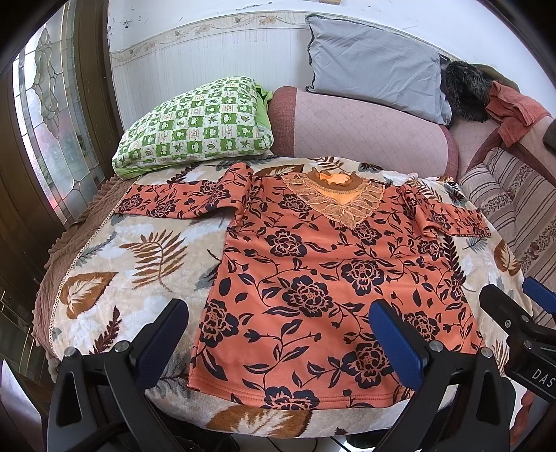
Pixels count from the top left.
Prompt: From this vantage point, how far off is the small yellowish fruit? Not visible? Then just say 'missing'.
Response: missing

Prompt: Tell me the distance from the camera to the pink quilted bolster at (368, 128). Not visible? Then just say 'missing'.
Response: 61.8 centimetres from the camera.

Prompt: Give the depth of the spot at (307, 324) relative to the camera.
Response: The depth is 27.2 centimetres.

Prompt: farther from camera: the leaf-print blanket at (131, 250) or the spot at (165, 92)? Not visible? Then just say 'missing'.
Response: The spot at (165, 92) is farther.

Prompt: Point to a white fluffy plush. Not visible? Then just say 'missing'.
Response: missing

